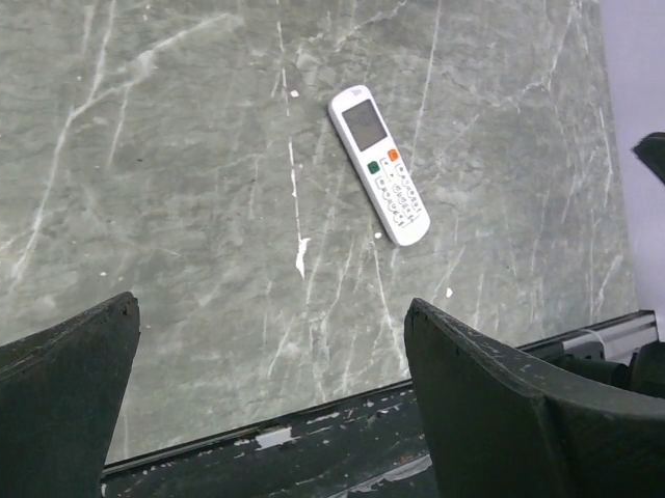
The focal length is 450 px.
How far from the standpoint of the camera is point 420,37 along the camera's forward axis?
1.550ft

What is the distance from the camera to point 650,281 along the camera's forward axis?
73.2 centimetres

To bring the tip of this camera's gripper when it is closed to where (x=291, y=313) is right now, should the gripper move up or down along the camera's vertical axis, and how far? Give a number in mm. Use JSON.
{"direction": "down", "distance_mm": 32}

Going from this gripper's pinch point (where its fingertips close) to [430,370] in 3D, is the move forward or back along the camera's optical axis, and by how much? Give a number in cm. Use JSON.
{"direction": "back", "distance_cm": 2.1}

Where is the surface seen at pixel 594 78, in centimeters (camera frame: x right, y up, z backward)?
(38.9, 25.5, -70.3)

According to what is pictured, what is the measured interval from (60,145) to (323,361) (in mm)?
245

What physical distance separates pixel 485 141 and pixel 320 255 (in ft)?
0.880

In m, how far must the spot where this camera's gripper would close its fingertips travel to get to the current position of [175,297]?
0.171

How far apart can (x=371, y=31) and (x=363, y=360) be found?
306mm

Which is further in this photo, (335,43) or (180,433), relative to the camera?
(335,43)

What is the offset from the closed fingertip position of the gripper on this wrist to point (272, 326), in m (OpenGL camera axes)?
(-0.026, -0.040, -0.190)

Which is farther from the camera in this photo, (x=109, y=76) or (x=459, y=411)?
(x=109, y=76)

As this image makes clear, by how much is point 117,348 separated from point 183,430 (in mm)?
194

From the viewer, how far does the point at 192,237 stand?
30.6cm

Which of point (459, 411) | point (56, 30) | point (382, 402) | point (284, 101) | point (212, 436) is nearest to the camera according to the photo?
point (459, 411)

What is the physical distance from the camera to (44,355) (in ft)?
0.285

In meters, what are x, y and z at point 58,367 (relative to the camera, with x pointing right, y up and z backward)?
(-0.059, -0.026, -0.091)

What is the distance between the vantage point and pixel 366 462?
1.234 feet

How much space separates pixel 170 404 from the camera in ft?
0.941

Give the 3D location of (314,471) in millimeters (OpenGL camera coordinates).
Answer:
(-15, -173, -346)

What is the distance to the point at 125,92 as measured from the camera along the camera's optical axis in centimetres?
28.7

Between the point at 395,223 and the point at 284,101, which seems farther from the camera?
the point at 395,223

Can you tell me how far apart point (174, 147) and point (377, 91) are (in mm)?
211

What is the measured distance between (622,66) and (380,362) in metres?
0.662

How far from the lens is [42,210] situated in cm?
25.1

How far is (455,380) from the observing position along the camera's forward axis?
0.358 ft

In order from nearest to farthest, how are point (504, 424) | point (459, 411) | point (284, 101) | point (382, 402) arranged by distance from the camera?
point (504, 424)
point (459, 411)
point (284, 101)
point (382, 402)
